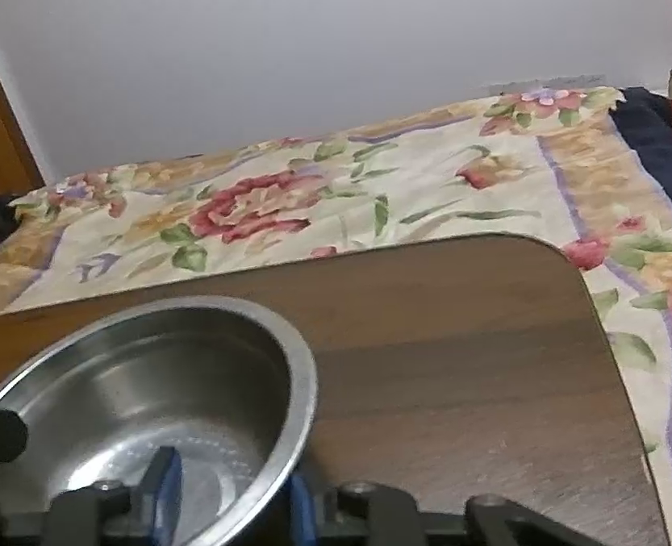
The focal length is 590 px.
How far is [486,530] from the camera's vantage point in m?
0.083

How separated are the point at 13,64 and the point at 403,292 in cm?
229.3

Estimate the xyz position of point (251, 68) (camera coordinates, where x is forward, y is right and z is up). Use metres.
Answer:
(1.930, -0.267, 0.693)

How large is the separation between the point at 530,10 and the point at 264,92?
3.072 ft

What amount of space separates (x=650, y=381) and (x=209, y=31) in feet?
5.842

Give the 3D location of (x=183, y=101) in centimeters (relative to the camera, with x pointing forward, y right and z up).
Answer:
(200.9, -52.1, 61.5)

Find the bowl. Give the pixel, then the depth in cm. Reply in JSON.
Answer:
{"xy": [167, 404], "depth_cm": 18.4}

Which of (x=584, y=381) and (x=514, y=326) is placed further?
(x=514, y=326)

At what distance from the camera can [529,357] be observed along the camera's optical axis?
205mm

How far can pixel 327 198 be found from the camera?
1.038 m

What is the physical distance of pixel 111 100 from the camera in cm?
203.5

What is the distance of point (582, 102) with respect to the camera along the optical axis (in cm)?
110.4

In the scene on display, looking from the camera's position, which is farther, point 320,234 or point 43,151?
point 43,151

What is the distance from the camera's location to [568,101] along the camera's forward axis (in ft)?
3.683

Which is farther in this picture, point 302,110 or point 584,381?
point 302,110

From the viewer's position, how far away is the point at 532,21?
1730 mm

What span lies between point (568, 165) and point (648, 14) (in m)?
1.185

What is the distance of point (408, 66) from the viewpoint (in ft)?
6.127
